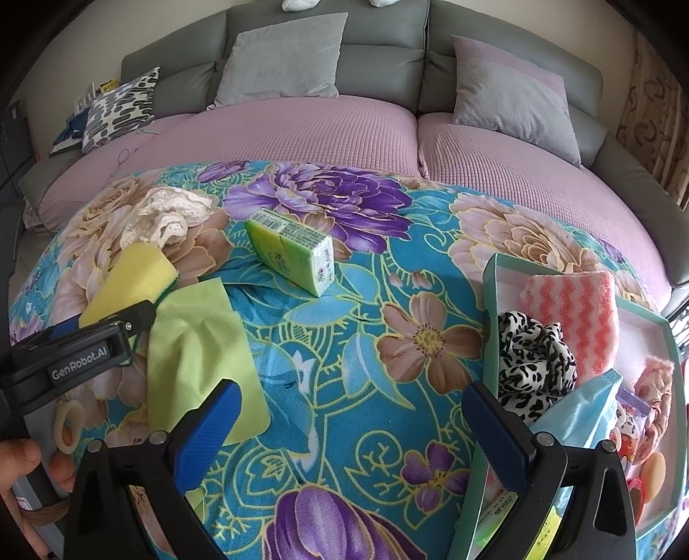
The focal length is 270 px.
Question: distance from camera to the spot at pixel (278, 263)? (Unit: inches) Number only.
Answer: 7.1

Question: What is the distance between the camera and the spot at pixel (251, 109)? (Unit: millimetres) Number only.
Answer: 490

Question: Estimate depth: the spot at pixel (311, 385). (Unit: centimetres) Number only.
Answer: 15.2

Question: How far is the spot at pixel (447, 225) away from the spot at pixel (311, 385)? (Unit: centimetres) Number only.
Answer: 19.6

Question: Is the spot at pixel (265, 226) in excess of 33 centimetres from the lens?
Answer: no

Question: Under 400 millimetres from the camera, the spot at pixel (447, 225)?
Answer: yes

